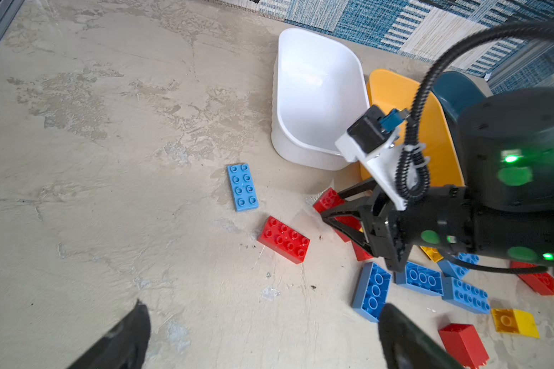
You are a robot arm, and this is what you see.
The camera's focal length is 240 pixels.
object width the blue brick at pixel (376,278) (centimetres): 4.1
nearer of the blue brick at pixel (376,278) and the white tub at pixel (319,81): blue brick
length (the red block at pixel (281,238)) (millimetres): 62
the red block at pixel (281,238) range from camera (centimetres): 31.0
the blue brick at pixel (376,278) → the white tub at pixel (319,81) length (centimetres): 35.4
